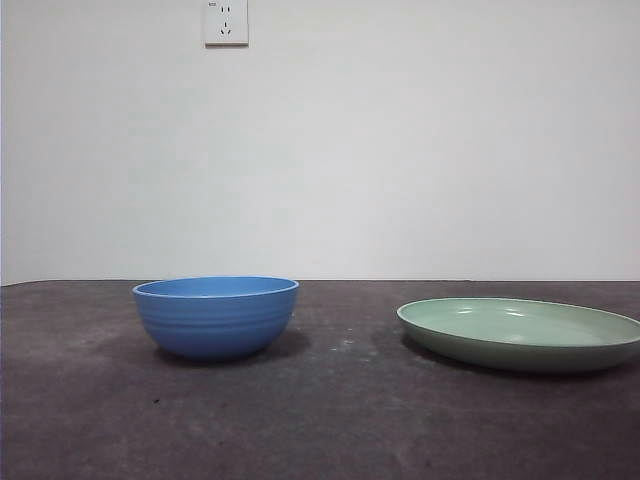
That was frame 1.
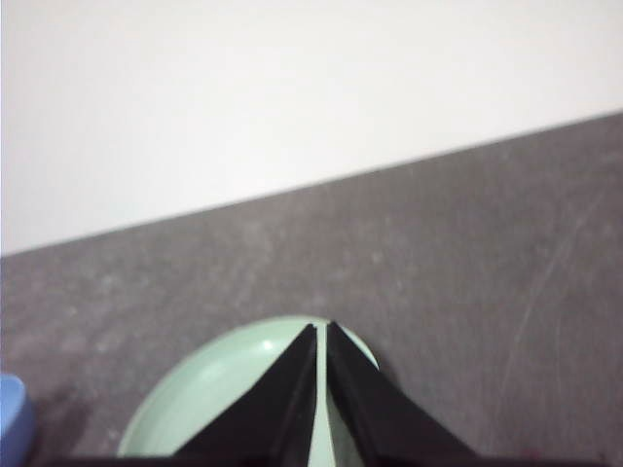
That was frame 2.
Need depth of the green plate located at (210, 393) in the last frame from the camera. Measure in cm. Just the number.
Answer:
37.9
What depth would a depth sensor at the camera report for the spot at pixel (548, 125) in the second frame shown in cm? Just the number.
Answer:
69.6
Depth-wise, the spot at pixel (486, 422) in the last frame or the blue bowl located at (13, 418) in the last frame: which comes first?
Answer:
spot at pixel (486, 422) in the last frame
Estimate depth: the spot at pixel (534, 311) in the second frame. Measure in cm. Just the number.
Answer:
36.1
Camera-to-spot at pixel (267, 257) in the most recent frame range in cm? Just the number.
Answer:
57.9
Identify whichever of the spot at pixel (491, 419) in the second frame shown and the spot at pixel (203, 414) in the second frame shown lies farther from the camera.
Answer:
spot at pixel (203, 414) in the second frame shown
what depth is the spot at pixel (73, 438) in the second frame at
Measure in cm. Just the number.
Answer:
38.3
